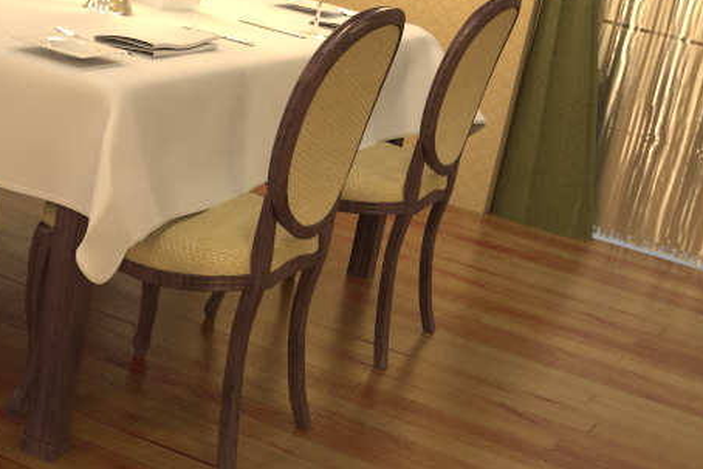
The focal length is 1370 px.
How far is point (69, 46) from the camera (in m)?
2.544
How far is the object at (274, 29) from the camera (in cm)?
336.0
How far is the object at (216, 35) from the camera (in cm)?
310.6
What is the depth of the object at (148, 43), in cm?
283.8
